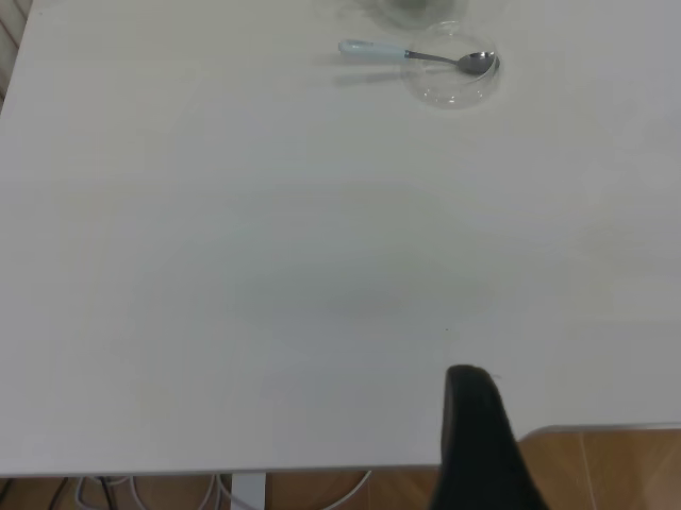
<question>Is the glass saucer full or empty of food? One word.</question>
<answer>Empty</answer>
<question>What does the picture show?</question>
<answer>A white table seen from above, with a spoon resting on a clear glass saucer near the far edge and some cables on the floor below.</answer>
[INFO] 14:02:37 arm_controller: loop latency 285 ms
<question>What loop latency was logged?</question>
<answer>The logged loop latency was 285 ms.</answer>
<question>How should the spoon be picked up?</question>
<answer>Grip it gently by its light blue handle and lift it straight up off the glass.</answer>
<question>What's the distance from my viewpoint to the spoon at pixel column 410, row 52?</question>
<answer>58.8 cm</answer>
